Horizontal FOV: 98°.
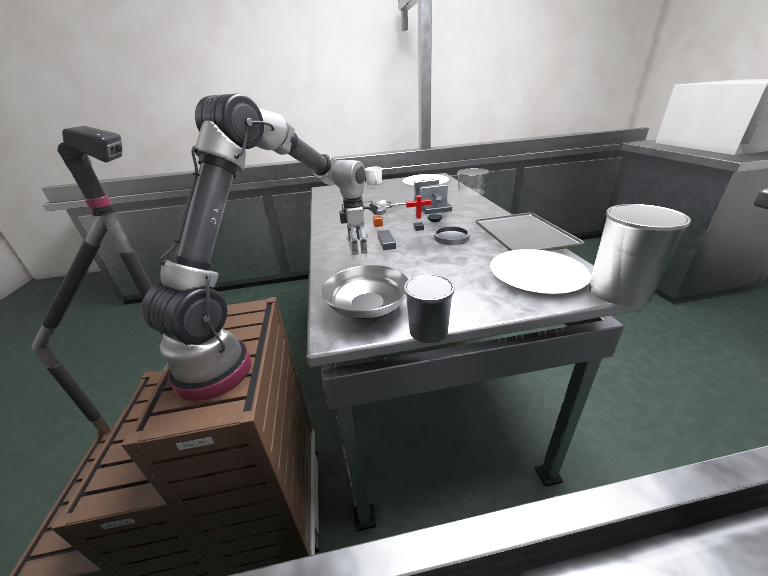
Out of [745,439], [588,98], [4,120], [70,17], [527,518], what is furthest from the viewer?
[588,98]

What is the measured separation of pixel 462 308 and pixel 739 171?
207.1cm

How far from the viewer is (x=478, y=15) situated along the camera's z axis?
2.897 metres

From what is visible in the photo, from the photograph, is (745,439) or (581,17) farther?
(581,17)

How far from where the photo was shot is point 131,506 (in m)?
0.790

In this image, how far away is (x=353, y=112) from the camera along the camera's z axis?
310.1 cm

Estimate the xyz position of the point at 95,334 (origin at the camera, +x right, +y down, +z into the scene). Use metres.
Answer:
(-2.149, 0.346, 2.470)

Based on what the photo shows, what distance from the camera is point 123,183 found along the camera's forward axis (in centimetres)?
231.4

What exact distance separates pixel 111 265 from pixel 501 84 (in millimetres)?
3784

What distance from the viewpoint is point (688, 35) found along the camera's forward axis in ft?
9.725

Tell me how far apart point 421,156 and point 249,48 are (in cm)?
169.7

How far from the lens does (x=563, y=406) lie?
3.863ft

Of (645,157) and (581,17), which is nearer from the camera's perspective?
(645,157)

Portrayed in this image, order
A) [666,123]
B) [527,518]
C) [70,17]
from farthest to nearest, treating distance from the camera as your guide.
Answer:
[70,17] → [666,123] → [527,518]

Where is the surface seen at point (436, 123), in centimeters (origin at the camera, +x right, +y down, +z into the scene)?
(51.9, -162.8, 328.0)

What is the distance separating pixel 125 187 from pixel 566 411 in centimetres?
294.8

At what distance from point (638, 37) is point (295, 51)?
10.732ft

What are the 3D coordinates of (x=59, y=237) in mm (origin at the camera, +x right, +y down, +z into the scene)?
(-3121, -486, 3188)

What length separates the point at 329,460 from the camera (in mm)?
1515

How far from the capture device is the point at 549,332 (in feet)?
3.071

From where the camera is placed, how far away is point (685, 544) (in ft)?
1.209

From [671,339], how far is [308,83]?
3349mm

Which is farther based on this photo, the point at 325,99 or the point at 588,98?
the point at 588,98
